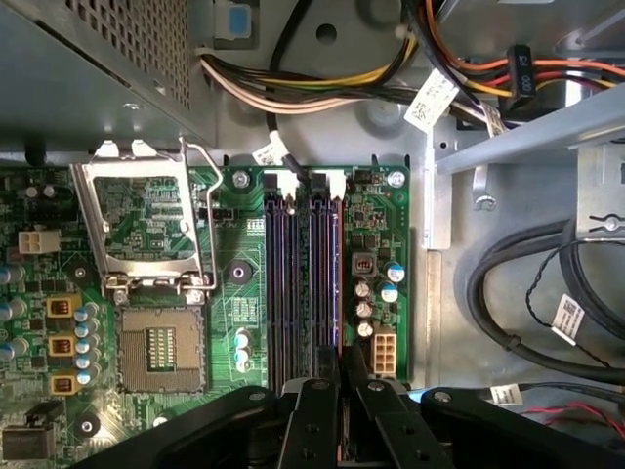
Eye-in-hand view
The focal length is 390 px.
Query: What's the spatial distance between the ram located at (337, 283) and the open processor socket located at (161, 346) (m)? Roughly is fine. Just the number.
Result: 0.09
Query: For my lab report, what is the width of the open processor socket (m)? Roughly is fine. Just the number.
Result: 0.04
